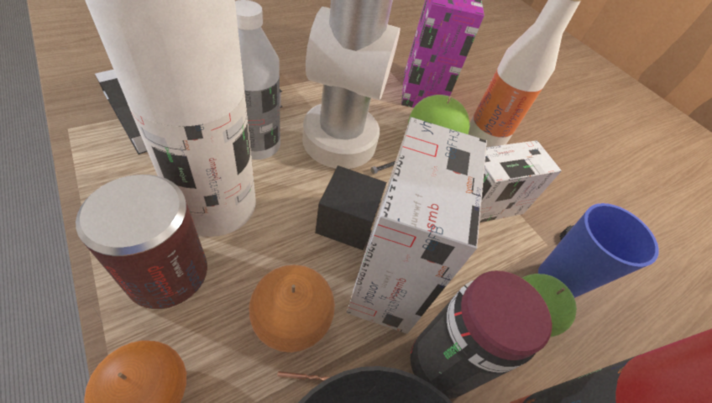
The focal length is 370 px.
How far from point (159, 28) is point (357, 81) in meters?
0.205

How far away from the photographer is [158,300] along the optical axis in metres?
0.324

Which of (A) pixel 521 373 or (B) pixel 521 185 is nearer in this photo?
(A) pixel 521 373

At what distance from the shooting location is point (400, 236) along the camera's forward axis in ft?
0.802

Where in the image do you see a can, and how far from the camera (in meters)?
(144, 239), 0.264 meters

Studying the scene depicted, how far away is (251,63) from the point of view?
36.8 cm

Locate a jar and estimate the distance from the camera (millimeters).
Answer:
[482, 334], 230 millimeters

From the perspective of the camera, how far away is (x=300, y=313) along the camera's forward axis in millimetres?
295

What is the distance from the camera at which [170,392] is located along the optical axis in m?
0.267

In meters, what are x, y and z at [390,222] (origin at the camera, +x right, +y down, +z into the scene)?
(0.022, 0.013, 0.236)

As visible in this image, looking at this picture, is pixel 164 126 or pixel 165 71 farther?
pixel 164 126

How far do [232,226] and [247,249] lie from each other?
3.0 cm

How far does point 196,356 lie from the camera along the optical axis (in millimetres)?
324

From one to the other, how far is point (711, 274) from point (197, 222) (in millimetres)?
617

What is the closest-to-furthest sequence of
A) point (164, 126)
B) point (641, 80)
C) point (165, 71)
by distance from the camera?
point (165, 71) < point (164, 126) < point (641, 80)

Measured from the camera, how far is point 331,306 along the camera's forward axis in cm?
31.7

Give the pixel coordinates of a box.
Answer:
[515,179]

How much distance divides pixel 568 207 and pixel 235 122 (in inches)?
17.21

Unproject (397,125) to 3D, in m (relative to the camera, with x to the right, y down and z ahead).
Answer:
(0.061, -0.112, 0.549)

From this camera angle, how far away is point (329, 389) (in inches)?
11.14
